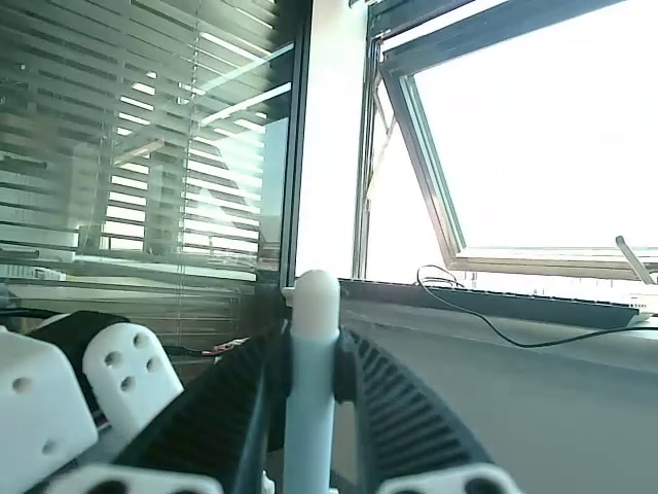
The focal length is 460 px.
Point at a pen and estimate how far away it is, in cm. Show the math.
Pixel: (311, 351)
Opposite edges: (291, 381), (332, 383)
Size in the image = √((332 - 291)² + (383 - 381)²) = 41 px
True size ≈ 1.1 cm
Depth = focal length × true size / size in the image = 460 × 1.1 / 41 = 12.3 cm
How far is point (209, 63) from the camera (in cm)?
77.9
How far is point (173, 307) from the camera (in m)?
0.73
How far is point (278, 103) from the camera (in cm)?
86.1
